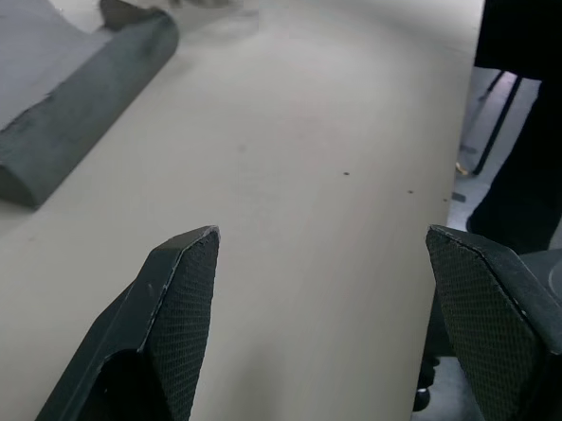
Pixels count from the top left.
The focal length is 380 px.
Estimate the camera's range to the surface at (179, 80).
Around 24.7 centimeters
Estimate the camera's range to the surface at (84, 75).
Around 19.8 centimeters
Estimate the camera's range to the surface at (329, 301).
Around 15.6 centimeters
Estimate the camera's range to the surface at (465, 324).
Around 7.9 centimeters
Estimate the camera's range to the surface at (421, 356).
Around 14.4 centimeters
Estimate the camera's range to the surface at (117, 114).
Around 21.9 centimeters
